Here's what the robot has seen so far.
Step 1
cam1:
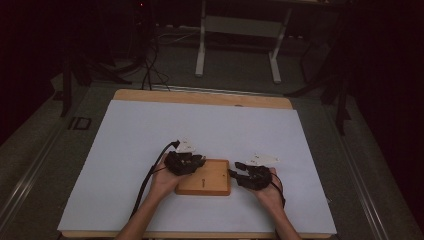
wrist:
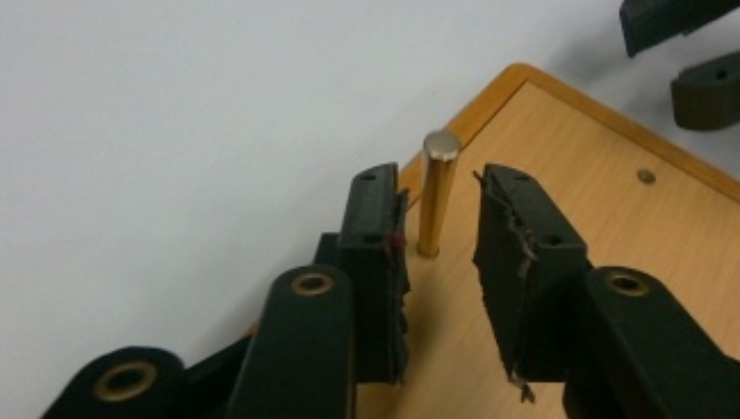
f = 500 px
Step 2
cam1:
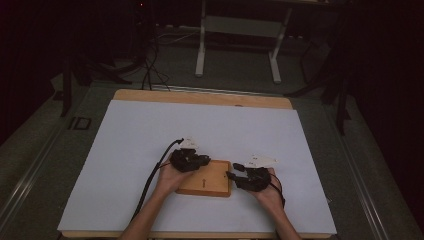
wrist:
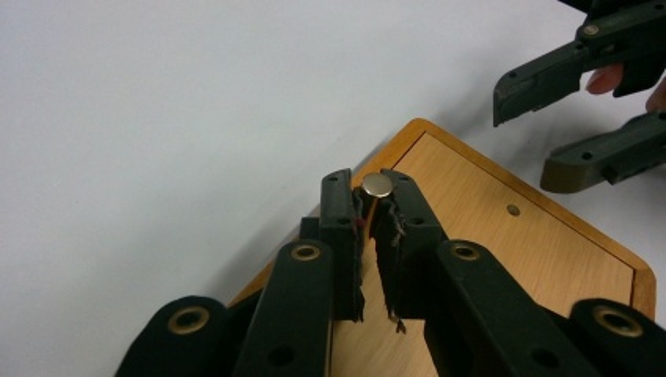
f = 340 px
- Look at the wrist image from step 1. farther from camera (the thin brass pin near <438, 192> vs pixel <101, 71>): pixel <101, 71>
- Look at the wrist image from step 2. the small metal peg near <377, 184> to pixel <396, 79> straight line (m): 0.148
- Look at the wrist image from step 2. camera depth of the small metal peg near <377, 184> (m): 0.084
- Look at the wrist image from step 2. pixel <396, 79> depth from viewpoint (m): 0.212
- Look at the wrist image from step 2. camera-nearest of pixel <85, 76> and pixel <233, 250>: pixel <233, 250>
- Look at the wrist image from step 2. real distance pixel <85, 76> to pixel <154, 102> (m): 0.037
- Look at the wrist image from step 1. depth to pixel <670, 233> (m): 0.141
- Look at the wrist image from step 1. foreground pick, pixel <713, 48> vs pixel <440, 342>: pixel <440, 342>
